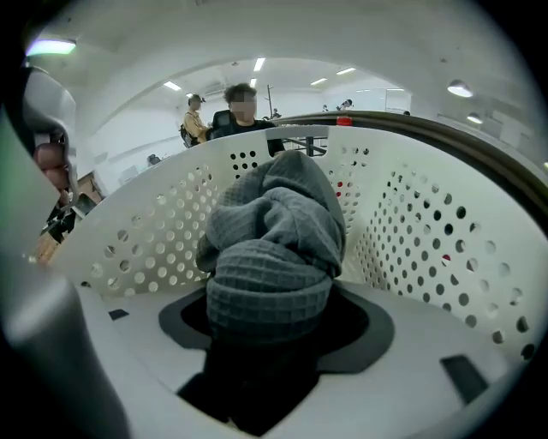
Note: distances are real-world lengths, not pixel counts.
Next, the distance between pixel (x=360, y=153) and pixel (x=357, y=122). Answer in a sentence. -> Taking depth into account, pixel (x=360, y=153) and pixel (x=357, y=122) are 45 cm apart.
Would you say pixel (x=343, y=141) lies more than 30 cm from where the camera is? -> no
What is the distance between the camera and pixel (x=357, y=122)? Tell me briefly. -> Looking through the camera, pixel (x=357, y=122) is about 40 cm away.
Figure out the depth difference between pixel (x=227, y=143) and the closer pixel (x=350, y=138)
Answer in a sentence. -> The distance from the camera to pixel (x=227, y=143) minus the distance to pixel (x=350, y=138) comes out to 2 cm.
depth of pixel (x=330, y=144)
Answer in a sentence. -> The estimated depth of pixel (x=330, y=144) from the camera is 14 cm.
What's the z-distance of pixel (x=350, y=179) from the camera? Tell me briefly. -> Pixel (x=350, y=179) lies at roughly 16 cm from the camera.
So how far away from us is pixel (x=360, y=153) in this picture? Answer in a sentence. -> From where the picture was taken, pixel (x=360, y=153) is about 15 cm away.
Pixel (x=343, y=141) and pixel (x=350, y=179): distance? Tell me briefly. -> Straight-line distance, pixel (x=343, y=141) to pixel (x=350, y=179): 5 cm.
